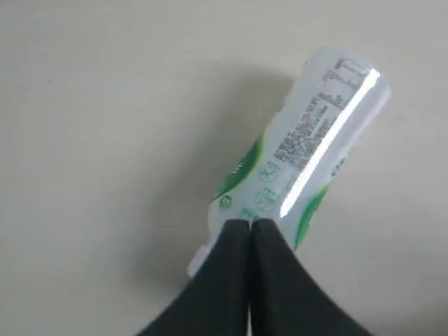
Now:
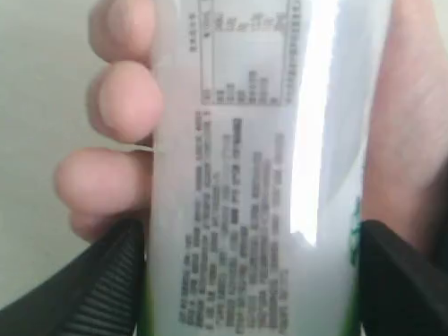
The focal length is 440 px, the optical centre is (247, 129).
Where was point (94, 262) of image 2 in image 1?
on the gripper
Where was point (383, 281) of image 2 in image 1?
on the gripper
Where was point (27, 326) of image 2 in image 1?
on the gripper
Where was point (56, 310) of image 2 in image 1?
on the gripper
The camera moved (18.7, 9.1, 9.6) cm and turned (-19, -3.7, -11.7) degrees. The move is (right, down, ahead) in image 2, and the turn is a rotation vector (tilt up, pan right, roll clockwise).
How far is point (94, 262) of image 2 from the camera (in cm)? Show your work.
In image 1: it moves with the camera, so can't triangulate
Depth ~ 9.2 cm
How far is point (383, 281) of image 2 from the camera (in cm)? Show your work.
In image 1: it moves with the camera, so can't triangulate
Depth ~ 9.8 cm
